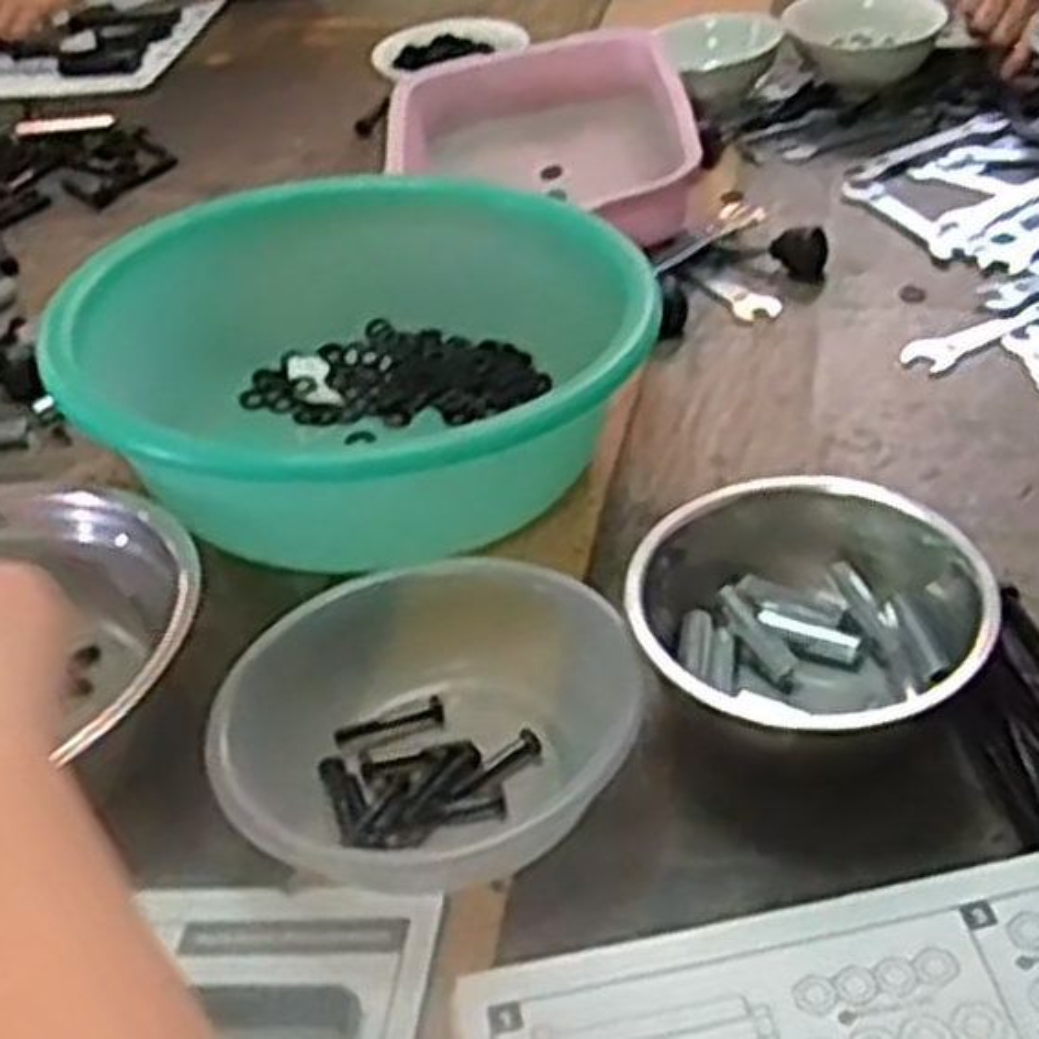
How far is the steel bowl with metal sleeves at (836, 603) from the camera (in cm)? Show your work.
Endpoints: (623, 603), (1001, 603)
Actual size ≈ 18.3 cm
Size in pixels = 1001 - 623 = 378 px
Focal length ≈ 1460 px
Depth = focal length × actual size / size in pixels = 1460 × 18.3 / 378 = 70.7 cm
